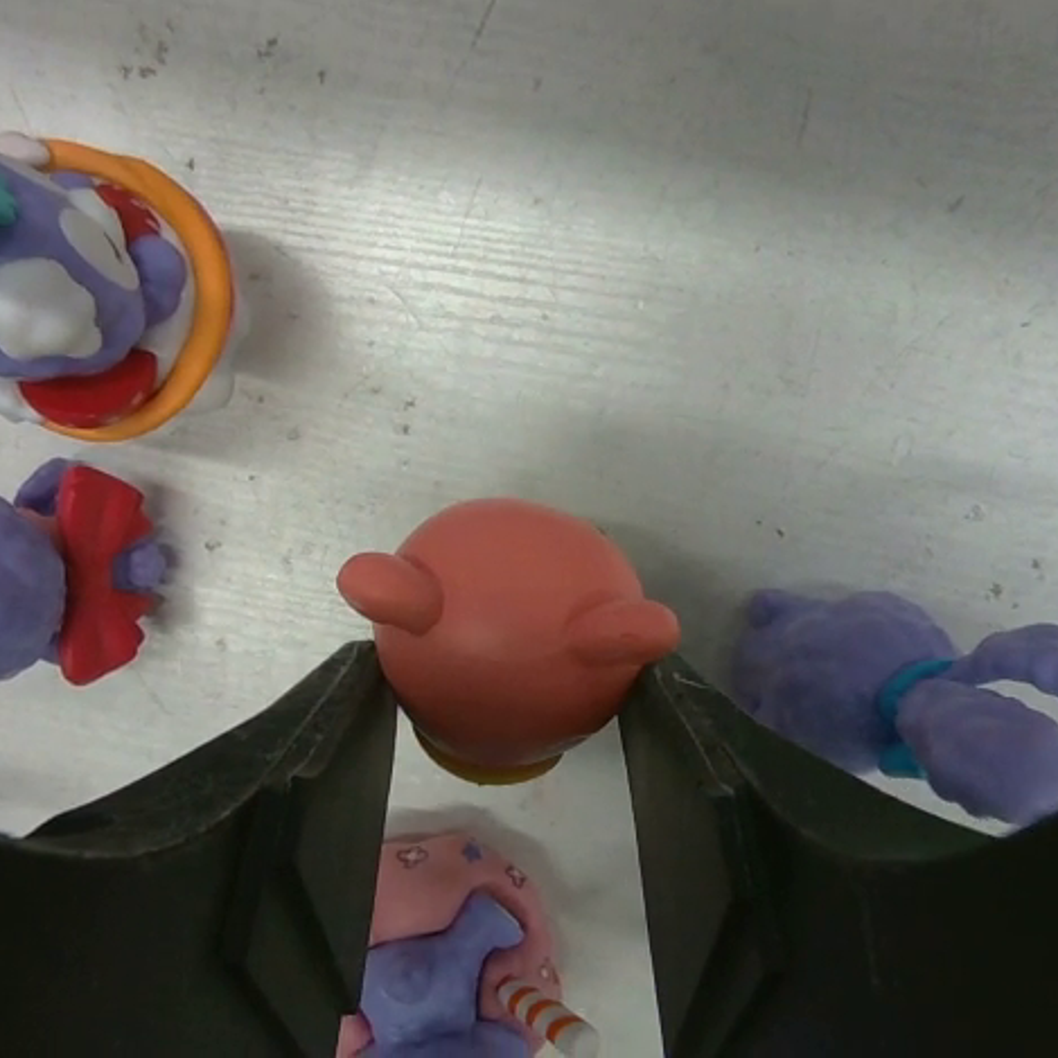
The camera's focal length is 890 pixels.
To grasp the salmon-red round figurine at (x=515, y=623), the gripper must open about 4cm.
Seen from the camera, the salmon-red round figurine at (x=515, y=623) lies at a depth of 12cm.
